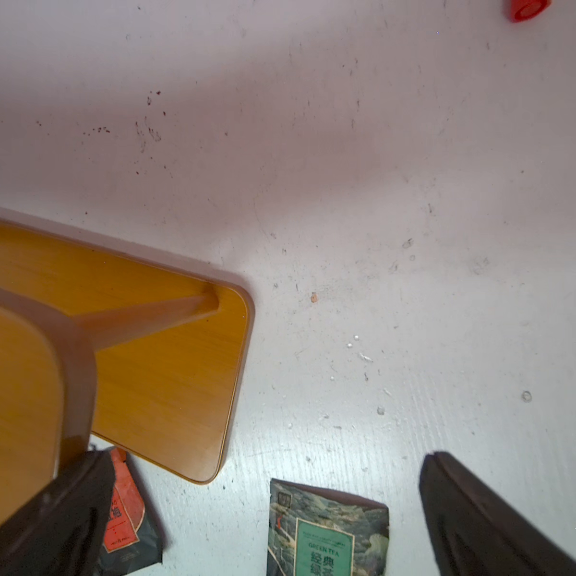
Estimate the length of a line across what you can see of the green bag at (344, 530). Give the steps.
Actual size: about 7.9 cm
Opposite edges: (269, 527), (388, 532)
Size in pixels = sqrt((388 - 269)^2 + (532 - 527)^2) = 119 px
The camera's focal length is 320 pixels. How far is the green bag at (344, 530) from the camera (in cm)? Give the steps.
Distance from the camera = focal length * actual size / size in pixels = 320 * 7.9 / 119 = 21.2 cm
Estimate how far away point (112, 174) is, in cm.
24.7
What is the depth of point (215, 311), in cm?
21.9
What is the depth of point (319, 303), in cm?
20.8
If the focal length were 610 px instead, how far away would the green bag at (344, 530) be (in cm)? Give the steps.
Distance from the camera = focal length * actual size / size in pixels = 610 * 7.9 / 119 = 40.5 cm
